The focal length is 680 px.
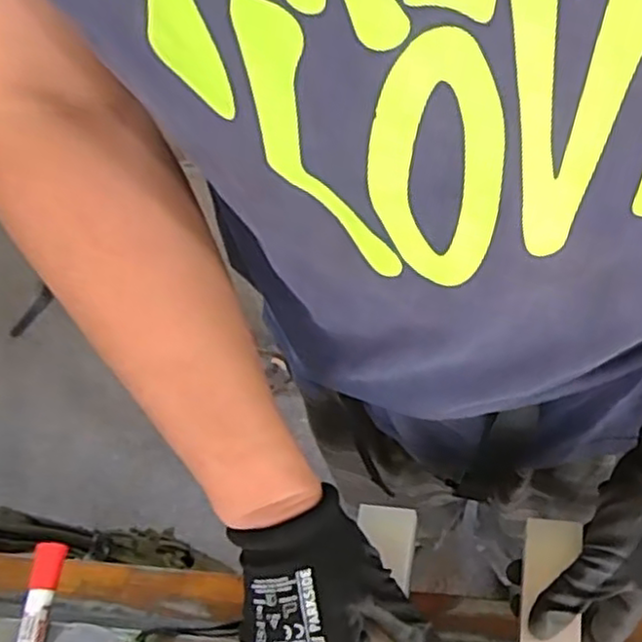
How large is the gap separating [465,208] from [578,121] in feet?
0.192

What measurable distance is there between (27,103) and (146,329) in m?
0.110

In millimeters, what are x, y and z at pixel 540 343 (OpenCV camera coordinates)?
(118, 12, 351)

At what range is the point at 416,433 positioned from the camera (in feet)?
1.723

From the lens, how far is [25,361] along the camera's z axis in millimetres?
1719

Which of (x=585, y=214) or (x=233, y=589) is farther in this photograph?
(x=233, y=589)

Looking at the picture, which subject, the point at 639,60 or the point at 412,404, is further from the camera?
the point at 412,404

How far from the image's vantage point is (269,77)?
264mm

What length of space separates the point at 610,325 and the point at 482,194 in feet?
0.360

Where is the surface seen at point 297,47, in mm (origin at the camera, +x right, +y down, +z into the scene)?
(-4, -87, 249)

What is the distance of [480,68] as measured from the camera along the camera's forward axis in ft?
0.778

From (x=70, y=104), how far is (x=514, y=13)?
0.230 m

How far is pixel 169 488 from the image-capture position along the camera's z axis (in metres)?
1.443

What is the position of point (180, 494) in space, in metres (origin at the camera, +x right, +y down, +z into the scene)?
(-0.270, 0.361, 1.439)

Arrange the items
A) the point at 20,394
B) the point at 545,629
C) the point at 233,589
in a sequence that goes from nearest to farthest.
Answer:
the point at 545,629 → the point at 233,589 → the point at 20,394

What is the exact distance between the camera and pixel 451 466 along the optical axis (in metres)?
0.538

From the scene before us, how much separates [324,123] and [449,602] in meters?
0.415

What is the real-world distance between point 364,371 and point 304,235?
0.360ft

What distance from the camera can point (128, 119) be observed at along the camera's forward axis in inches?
15.48

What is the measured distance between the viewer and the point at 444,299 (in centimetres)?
33.1

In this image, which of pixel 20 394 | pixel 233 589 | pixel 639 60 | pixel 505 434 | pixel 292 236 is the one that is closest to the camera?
pixel 639 60

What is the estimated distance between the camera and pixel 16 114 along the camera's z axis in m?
0.362

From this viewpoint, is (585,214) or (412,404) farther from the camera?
(412,404)
